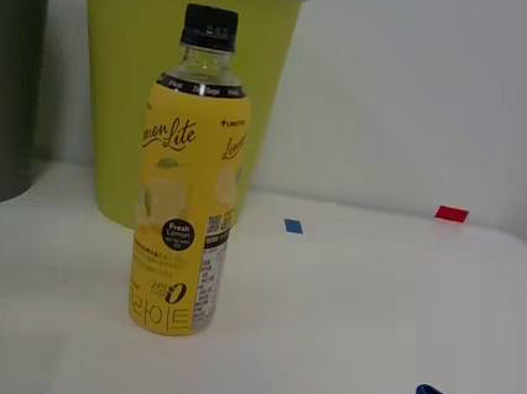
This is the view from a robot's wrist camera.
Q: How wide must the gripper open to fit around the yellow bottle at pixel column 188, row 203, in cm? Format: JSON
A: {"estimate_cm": 5.8}
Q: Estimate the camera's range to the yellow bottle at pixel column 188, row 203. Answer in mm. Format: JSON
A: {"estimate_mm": 287}
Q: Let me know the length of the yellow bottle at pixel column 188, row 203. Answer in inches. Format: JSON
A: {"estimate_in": 8.1}
